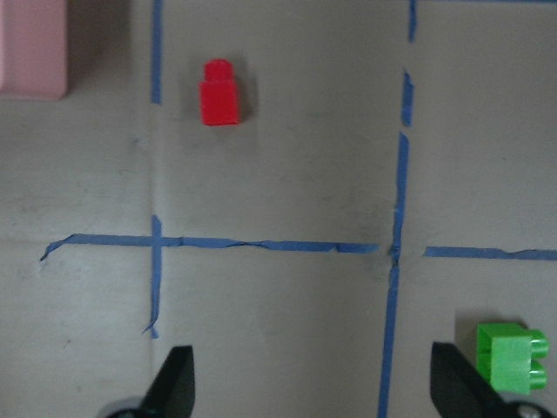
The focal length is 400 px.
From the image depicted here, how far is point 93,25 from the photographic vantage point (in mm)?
384

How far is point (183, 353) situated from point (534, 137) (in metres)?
0.386

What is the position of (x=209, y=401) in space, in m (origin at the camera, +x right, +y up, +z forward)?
(-0.075, -0.204, 0.428)

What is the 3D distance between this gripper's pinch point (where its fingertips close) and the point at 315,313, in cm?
25.8

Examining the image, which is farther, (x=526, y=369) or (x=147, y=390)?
(x=147, y=390)

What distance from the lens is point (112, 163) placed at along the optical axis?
40.0 cm

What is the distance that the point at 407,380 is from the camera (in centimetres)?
41.7

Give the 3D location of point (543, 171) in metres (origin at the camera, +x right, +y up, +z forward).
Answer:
(0.252, 0.036, 0.387)

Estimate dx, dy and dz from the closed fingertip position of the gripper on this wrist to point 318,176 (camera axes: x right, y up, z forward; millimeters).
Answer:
(25, 90, 234)

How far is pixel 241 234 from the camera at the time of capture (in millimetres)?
405

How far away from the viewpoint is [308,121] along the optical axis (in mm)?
388

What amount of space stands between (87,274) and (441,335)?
1.203 feet

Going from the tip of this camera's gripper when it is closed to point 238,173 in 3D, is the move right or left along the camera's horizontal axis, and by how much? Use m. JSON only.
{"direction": "left", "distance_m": 0.052}

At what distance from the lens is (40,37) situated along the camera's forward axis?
33.6cm

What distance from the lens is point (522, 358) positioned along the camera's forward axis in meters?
0.374

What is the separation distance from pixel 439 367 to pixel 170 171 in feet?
1.056

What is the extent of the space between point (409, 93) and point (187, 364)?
0.331 m

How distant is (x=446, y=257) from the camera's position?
0.400 m

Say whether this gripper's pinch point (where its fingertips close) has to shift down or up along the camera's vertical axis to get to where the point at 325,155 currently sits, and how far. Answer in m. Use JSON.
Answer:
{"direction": "up", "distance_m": 0.109}

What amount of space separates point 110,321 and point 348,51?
360 millimetres

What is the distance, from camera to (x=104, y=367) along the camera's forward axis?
427mm

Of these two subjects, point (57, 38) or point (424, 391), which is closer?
point (57, 38)

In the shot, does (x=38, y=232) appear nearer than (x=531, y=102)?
No

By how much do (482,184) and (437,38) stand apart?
144mm

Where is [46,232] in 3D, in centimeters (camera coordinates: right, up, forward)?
(-23.8, -2.3, 41.1)
